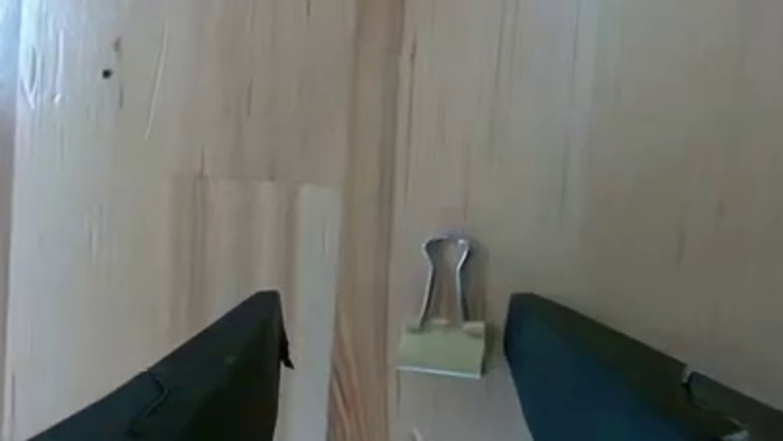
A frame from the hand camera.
> At which pixel can you see the small binder clip, and how far away, in millimetres?
<439, 351>, 114 mm
